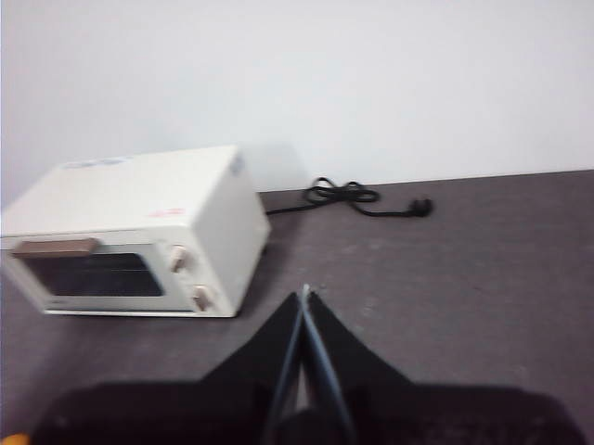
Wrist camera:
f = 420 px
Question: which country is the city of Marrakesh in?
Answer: Marrakesh is in Morocco.

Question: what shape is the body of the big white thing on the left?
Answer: It's a boxy, rectangular shape.

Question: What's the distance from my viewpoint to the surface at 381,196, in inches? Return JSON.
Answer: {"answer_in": 32.4}

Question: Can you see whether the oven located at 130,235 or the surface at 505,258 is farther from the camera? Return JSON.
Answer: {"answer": "surface at 505,258"}

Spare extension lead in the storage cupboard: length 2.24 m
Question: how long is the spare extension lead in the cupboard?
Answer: The spare extension lead is 2.24 m long.

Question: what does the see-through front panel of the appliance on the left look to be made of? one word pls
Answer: Glass

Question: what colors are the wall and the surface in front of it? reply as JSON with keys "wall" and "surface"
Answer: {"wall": "white", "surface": "dark gray"}

